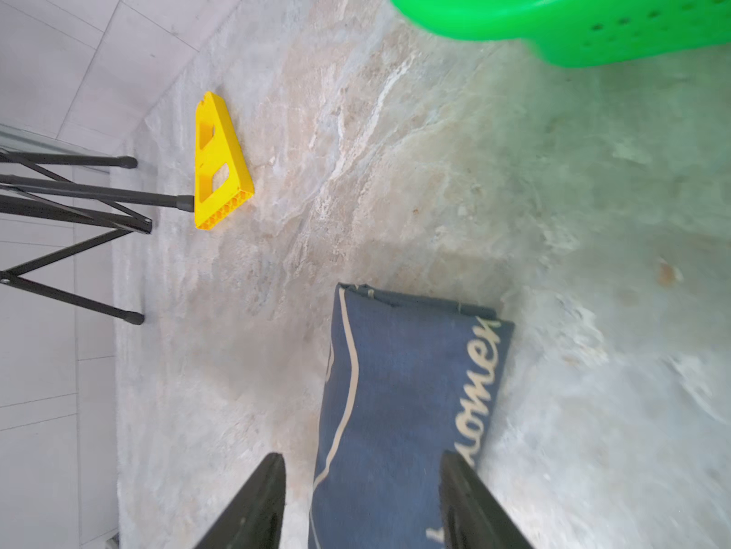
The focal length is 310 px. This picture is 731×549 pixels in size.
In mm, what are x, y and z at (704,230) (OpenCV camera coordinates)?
(136, -16, 124)

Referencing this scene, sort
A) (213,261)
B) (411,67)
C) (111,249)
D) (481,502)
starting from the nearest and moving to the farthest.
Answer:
1. (481,502)
2. (411,67)
3. (213,261)
4. (111,249)

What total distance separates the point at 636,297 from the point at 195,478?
499 mm

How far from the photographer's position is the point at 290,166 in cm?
28.9

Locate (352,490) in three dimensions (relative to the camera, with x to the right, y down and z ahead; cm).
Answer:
(-0.8, 12.8, 19.1)

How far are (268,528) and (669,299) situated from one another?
0.169 meters

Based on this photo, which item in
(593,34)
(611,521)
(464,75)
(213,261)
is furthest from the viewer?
(213,261)

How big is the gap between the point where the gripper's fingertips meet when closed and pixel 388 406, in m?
0.088

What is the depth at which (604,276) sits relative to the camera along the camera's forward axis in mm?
143

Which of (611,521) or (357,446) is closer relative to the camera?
(611,521)

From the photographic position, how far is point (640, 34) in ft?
0.383

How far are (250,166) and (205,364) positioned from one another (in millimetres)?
235

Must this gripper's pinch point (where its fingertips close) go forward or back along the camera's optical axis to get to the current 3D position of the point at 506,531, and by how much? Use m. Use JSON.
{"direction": "back", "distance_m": 0.032}

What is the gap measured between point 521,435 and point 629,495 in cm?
4.6

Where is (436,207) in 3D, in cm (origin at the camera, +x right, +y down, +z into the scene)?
(4.5, -3.9, 19.7)

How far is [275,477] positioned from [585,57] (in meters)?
0.189

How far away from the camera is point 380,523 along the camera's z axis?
0.179 meters

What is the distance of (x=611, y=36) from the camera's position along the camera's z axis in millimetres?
117

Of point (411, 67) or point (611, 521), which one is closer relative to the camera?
point (611, 521)

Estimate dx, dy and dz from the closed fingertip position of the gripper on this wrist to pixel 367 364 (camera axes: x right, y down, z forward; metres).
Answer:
(0.001, -0.002, 0.094)

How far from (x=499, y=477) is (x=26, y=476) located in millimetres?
849

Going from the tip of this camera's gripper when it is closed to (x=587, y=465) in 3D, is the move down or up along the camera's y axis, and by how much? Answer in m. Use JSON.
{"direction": "down", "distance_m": 0.032}

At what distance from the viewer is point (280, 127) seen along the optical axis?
30.0cm

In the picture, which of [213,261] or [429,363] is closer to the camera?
[429,363]

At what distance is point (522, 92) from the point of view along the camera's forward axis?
0.167 meters

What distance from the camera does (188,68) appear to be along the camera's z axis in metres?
0.437

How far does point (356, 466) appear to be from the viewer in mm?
191
